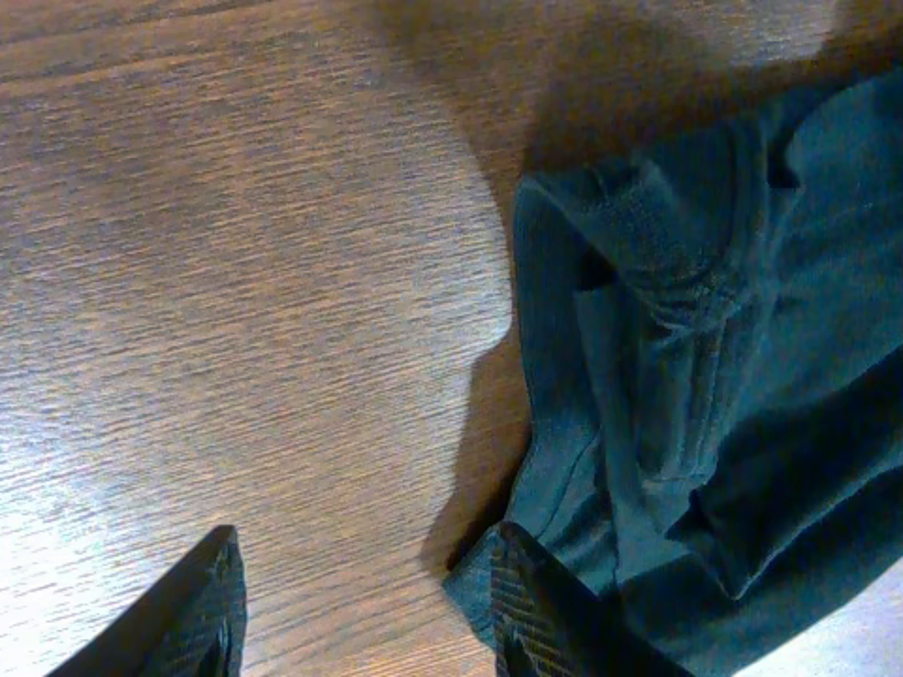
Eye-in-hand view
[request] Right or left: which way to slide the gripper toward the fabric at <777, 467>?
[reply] right
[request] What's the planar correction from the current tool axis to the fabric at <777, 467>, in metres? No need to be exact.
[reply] right 0.11 m, down 0.03 m
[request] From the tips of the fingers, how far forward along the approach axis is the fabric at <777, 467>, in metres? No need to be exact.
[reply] 0.06 m
